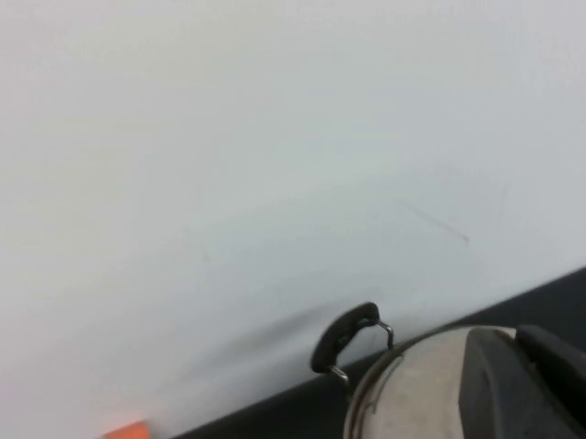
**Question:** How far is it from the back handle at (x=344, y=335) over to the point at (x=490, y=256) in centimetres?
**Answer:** about 23.8 centimetres

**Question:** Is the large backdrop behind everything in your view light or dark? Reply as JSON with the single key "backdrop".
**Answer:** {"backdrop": "light"}

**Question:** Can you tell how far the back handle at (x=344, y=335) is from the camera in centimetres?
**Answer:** about 49.0 centimetres

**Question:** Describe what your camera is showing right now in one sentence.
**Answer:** A rounded, pale object with a metallic rim and a black handle on thin metal wire sits on a dark surface in front of a plain white backdrop, with part of a dark gripper at the lower right.

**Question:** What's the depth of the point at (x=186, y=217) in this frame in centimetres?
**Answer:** about 45.8 centimetres

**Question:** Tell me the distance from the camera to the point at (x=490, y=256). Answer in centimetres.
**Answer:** about 63.4 centimetres

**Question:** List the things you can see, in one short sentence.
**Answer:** I can see a white backdrop, a dark surface, a pale rimmed object with a black handle, a bit of something orange, and part of my dark gripper.

